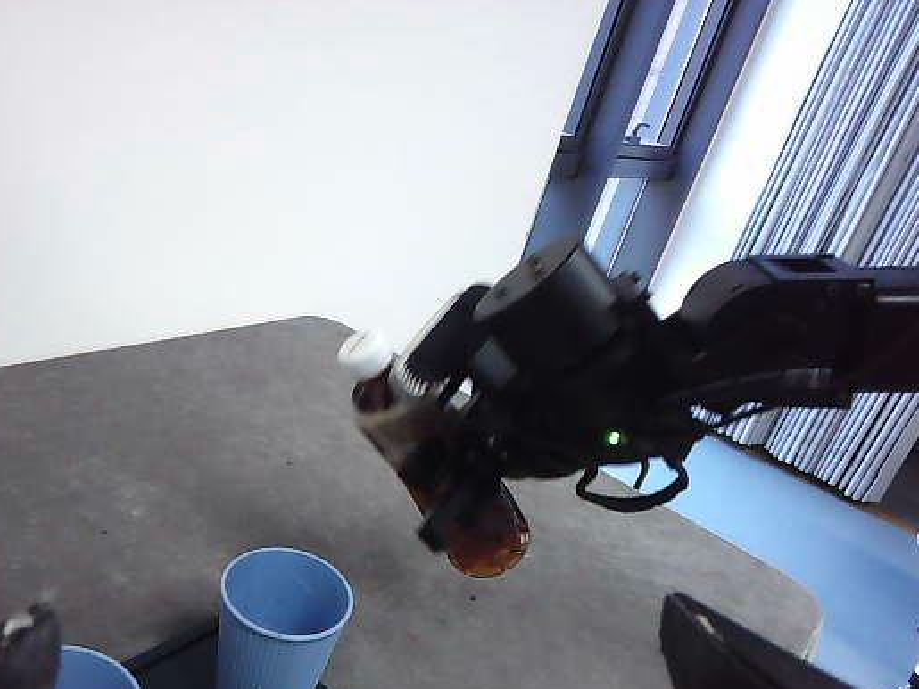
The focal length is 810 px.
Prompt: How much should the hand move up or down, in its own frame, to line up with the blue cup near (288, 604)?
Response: Down by 23.5 centimeters.

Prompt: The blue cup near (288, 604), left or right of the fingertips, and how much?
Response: Left by 5.2 centimeters.

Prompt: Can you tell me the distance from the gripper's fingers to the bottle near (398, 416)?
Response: 37.4 centimeters.

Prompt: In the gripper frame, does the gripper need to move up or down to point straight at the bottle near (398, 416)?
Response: Down.

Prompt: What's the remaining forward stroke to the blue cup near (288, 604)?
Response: 37.0 centimeters.

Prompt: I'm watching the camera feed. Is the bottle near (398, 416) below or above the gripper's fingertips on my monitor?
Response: Above.

